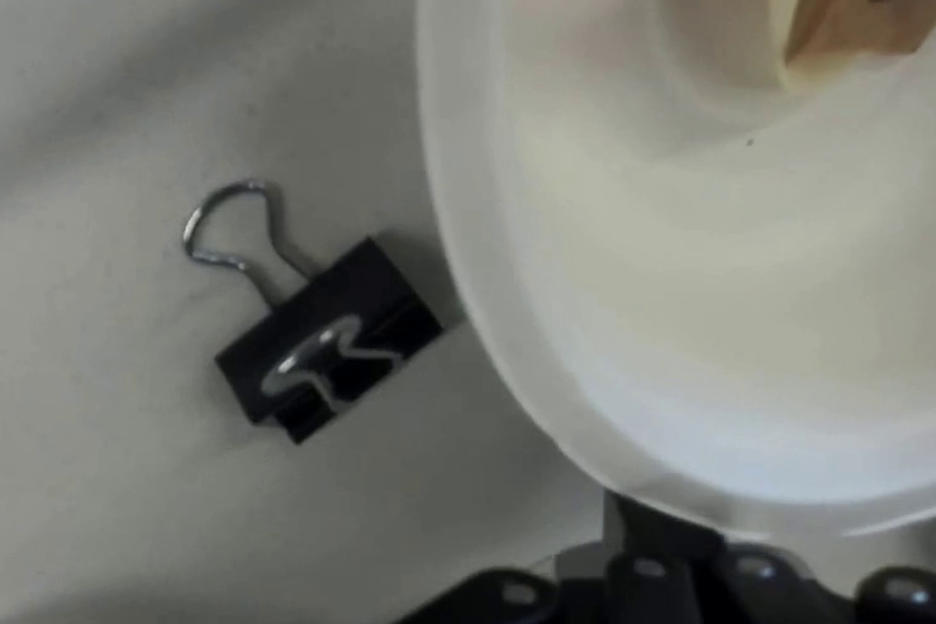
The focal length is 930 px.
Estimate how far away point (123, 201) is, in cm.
13.4
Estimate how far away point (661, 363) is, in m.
0.135
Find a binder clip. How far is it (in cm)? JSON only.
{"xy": [337, 334], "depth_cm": 12.4}
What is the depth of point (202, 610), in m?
0.176
